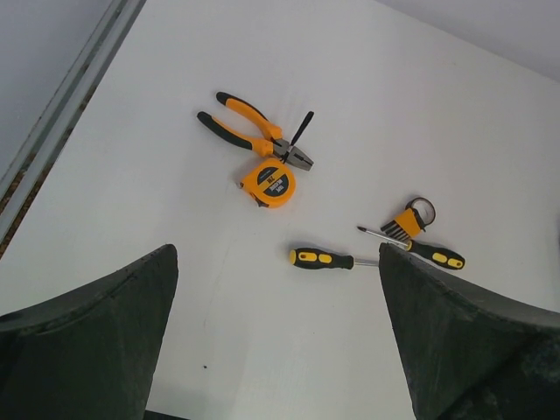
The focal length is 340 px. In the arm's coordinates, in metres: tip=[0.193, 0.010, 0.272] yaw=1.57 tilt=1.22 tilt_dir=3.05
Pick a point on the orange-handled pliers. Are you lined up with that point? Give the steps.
Orange-handled pliers: pixel (273, 144)
Going straight down, the gripper lands at: (226, 299)
Error right in the picture ≈ 0.052 m
Error up in the picture ≈ 0.197 m
Picture right, in the arm's axes = (cos(yaw), sin(yaw)) = (cos(1.57), sin(1.57)) = (0.001, 1.000)
Picture up, in the arm's axes = (-sin(yaw), cos(yaw)) = (-1.000, 0.001)
Move = error right * picture right + error up * picture up = 0.052 * (0.001, 1.000) + 0.197 * (-1.000, 0.001) = (-0.197, 0.052) m
New position = tip + move = (0.193, 0.010) + (-0.197, 0.052) = (-0.004, 0.062) m
Distance to move = sqrt((-0.197)^2 + 0.052^2) = 0.204 m
Lined up (within 0.02 m)? 0.204 >= 0.02, so no
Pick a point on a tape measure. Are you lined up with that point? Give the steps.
Tape measure: pixel (271, 183)
Going straight down, the gripper lands at: (226, 299)
Error right in the picture ≈ 0.049 m
Error up in the picture ≈ 0.140 m
Picture right, in the arm's axes = (cos(yaw), sin(yaw)) = (cos(1.57), sin(1.57)) = (0.001, 1.000)
Picture up, in the arm's axes = (-sin(yaw), cos(yaw)) = (-1.000, 0.001)
Move = error right * picture right + error up * picture up = 0.049 * (0.001, 1.000) + 0.140 * (-1.000, 0.001) = (-0.140, 0.049) m
New position = tip + move = (0.193, 0.010) + (-0.140, 0.049) = (0.053, 0.059) m
Distance to move = sqrt((-0.140)^2 + 0.049^2) = 0.148 m
Lined up (within 0.02 m)? 0.148 >= 0.02, so no
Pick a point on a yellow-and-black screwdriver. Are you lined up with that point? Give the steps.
Yellow-and-black screwdriver: pixel (310, 258)
Going straight down, the gripper lands at: (226, 299)
Error right in the picture ≈ 0.095 m
Error up in the picture ≈ 0.046 m
Picture right, in the arm's axes = (cos(yaw), sin(yaw)) = (cos(1.57), sin(1.57)) = (0.001, 1.000)
Picture up, in the arm's axes = (-sin(yaw), cos(yaw)) = (-1.000, 0.001)
Move = error right * picture right + error up * picture up = 0.095 * (0.001, 1.000) + 0.046 * (-1.000, 0.001) = (-0.046, 0.095) m
New position = tip + move = (0.193, 0.010) + (-0.046, 0.095) = (0.147, 0.105) m
Distance to move = sqrt((-0.046)^2 + 0.095^2) = 0.106 m
Lined up (within 0.02 m)? 0.106 >= 0.02, so no
